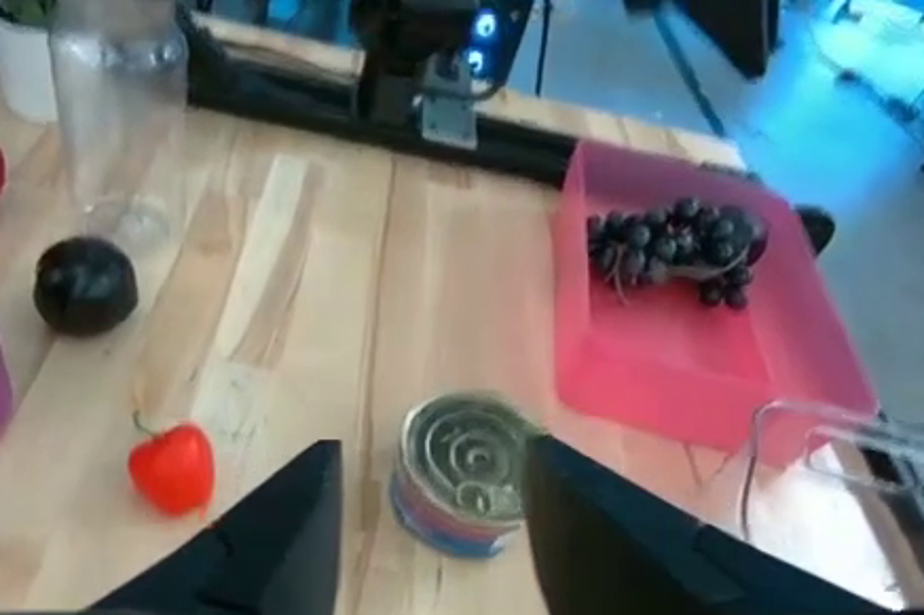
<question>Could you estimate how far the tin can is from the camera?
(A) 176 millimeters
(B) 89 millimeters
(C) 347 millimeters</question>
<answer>(C) 347 millimeters</answer>
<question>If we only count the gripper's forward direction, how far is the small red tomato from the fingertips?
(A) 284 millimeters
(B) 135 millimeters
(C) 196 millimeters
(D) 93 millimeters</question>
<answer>(C) 196 millimeters</answer>
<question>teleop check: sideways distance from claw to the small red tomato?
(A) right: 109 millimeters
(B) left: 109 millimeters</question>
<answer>(B) left: 109 millimeters</answer>
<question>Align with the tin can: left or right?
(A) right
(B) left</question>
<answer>(A) right</answer>
